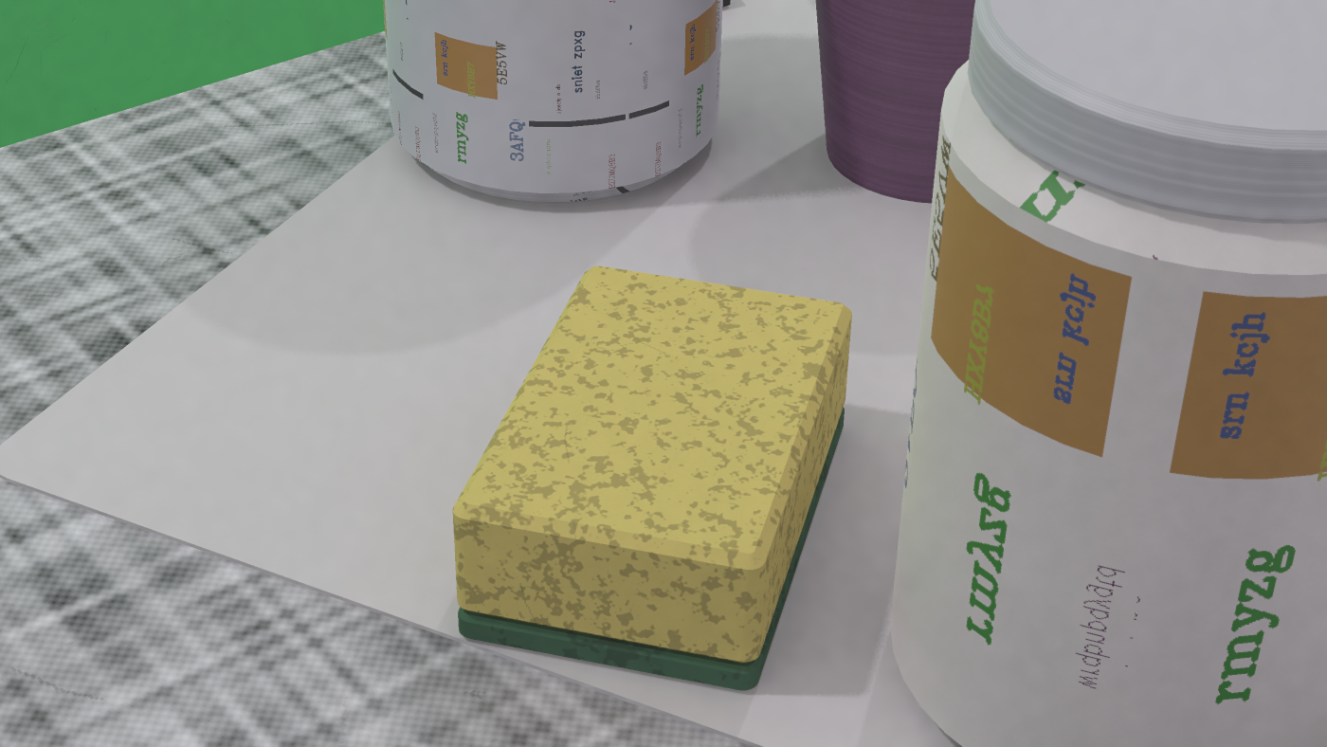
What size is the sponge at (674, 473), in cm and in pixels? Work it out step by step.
True span ≈ 6.8 cm
Endpoints: (491, 439), (817, 501)
Span in the image = √((817 - 491)² + (501 - 439)²) = 332 px
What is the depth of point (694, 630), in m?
0.39
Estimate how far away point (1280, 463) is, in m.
0.32
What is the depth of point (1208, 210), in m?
0.30
